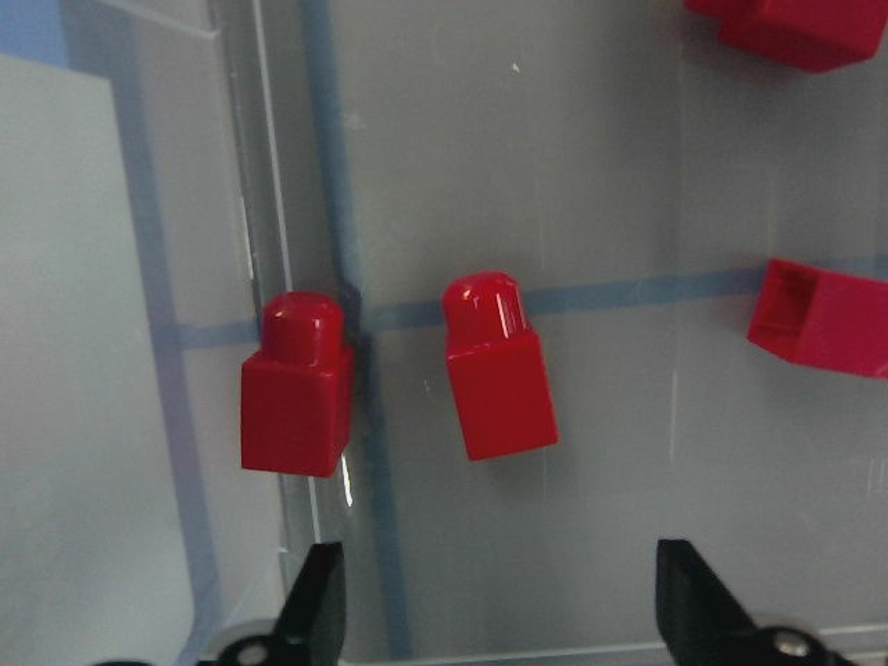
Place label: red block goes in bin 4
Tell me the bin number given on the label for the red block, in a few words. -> Bin 4
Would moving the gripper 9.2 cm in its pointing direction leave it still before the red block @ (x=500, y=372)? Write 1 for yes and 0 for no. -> 0
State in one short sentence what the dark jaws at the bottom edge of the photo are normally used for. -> They are normally used for gripping and picking up objects.
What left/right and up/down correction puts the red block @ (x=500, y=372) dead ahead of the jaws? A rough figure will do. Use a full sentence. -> The horizontal and vertical correction to target the red block @ (x=500, y=372) is 0 cm to the right and 4 cm up.
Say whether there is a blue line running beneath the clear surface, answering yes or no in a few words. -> Yes, there is.
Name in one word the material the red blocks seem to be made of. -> Plastic
